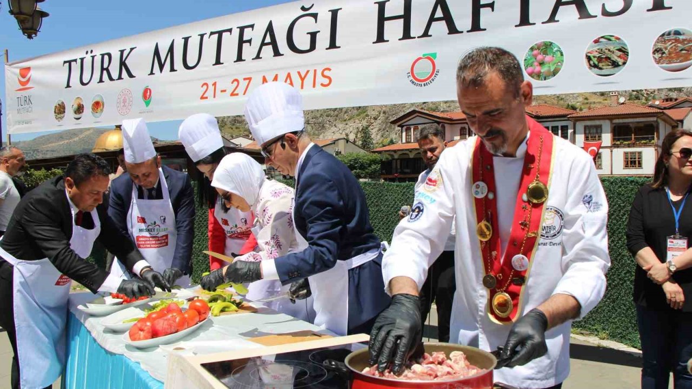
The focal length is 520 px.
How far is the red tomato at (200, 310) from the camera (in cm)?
247.1
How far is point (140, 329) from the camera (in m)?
2.22
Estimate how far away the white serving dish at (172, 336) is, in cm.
216.6
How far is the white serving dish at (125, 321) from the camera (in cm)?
259.4
